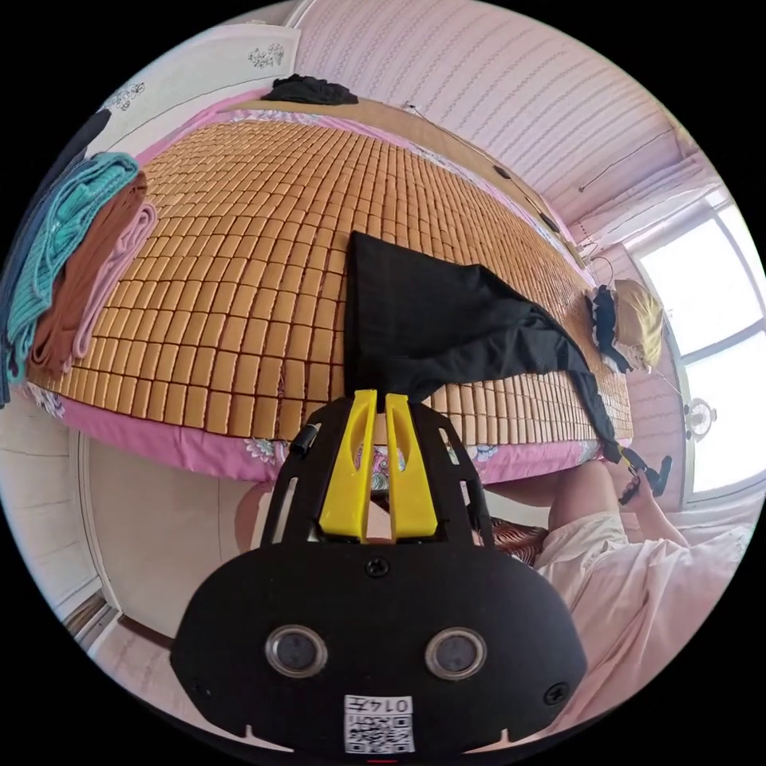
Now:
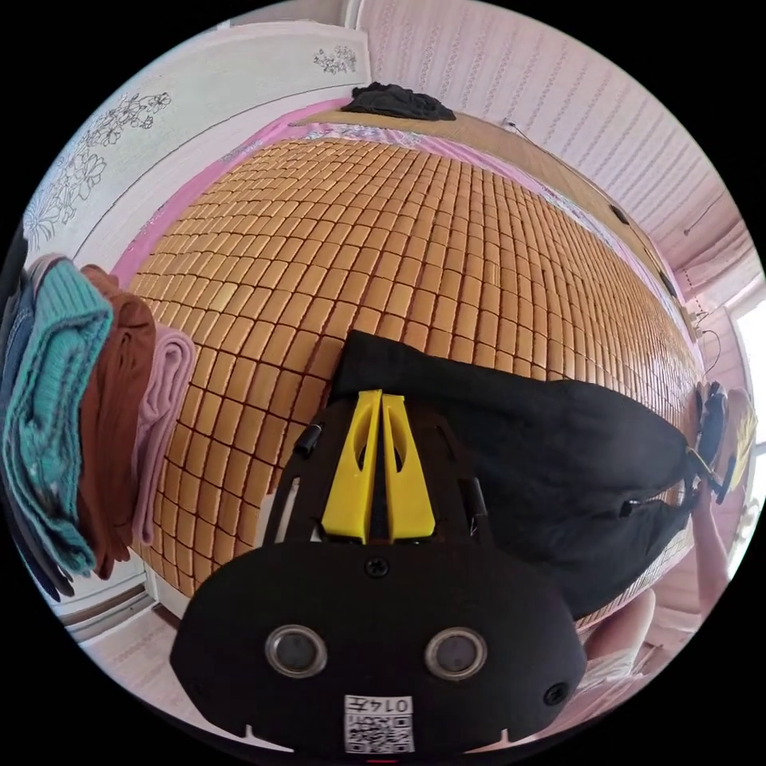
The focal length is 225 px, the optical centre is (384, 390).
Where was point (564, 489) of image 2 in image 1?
[408, 275]
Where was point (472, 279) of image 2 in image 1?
[330, 181]
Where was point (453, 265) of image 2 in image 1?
[319, 176]
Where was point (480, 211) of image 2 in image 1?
[348, 155]
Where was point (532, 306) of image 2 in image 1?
[373, 193]
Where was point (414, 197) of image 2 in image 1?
[301, 150]
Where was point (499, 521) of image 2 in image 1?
[352, 282]
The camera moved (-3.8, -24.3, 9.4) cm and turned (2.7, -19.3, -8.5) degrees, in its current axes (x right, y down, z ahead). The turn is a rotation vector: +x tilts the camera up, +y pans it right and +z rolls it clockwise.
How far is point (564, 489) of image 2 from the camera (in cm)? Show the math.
In image 1: (408, 275)
Lens distortion: too large to triangulate
Estimated depth ~ 18.0 cm
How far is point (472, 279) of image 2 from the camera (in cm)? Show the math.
In image 1: (330, 181)
Lens distortion: too large to triangulate
Estimated depth ~ 22.8 cm
